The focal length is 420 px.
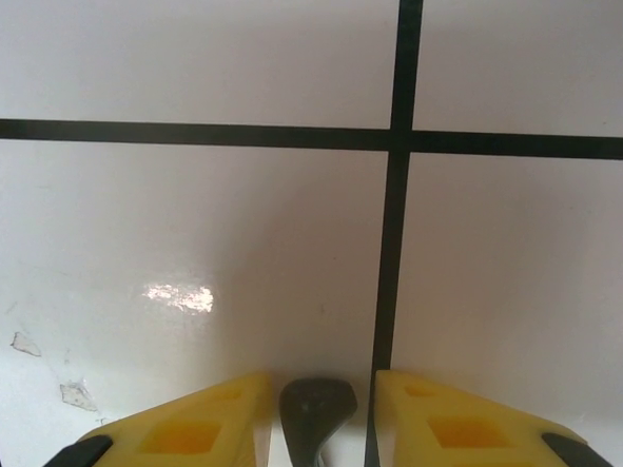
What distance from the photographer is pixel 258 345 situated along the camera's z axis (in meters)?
0.092

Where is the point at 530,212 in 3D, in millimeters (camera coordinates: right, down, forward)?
(41, -4, 77)

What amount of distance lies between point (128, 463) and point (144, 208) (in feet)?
0.154

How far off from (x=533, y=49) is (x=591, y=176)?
0.082 ft

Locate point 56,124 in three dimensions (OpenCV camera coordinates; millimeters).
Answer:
(-50, -21, 82)

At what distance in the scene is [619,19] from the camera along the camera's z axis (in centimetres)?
6.7

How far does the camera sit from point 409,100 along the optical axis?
0.074m

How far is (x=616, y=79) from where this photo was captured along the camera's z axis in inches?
2.74

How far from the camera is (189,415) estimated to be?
0.071 metres

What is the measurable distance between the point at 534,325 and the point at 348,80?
0.200ft

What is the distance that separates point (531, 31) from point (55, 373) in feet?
0.405

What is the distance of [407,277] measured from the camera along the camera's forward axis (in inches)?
3.30

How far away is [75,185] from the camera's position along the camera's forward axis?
0.085 meters

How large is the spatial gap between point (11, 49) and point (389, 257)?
82 millimetres

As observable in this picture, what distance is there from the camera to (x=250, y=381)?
0.274 feet

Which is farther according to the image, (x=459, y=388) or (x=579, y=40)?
(x=459, y=388)

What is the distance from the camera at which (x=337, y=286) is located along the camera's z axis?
0.282 feet

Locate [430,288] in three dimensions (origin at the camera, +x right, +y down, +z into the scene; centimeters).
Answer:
(2.4, 1.1, 8.4)
